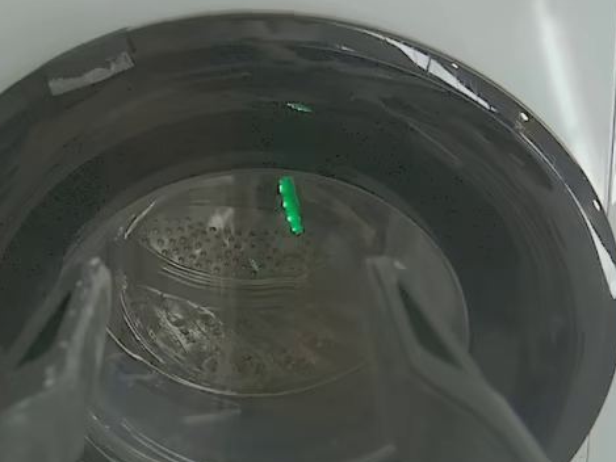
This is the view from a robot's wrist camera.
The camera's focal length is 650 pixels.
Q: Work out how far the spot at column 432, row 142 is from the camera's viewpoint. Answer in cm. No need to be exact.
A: 38 cm.
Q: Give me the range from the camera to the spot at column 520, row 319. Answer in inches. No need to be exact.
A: 18 in.
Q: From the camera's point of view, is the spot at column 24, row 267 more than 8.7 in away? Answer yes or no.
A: Yes.
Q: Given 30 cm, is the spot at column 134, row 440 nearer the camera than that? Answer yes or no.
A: No.
